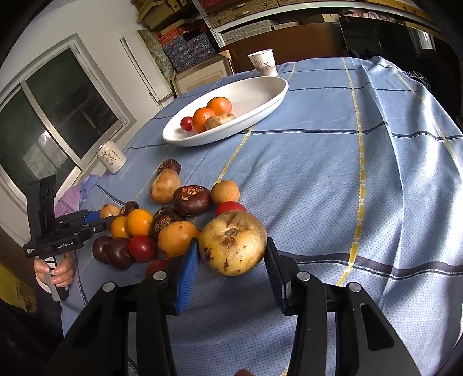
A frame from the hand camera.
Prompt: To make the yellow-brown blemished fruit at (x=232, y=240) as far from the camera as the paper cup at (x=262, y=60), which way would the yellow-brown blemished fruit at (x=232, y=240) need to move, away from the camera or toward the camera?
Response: away from the camera

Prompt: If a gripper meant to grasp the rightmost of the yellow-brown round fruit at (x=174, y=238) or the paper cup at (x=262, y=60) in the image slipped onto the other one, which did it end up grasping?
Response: the yellow-brown round fruit

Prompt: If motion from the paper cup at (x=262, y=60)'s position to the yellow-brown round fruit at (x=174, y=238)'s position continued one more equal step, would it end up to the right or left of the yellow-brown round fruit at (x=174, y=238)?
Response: left

